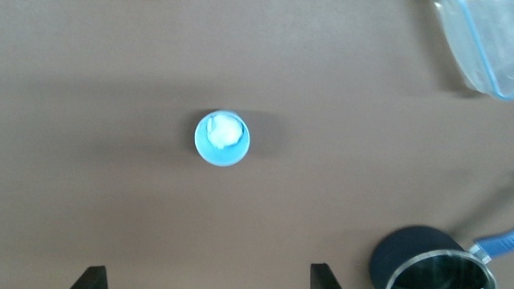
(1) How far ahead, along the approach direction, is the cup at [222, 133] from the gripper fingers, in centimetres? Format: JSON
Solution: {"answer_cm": 38.2}
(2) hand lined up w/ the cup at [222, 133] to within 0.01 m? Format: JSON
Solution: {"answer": false}
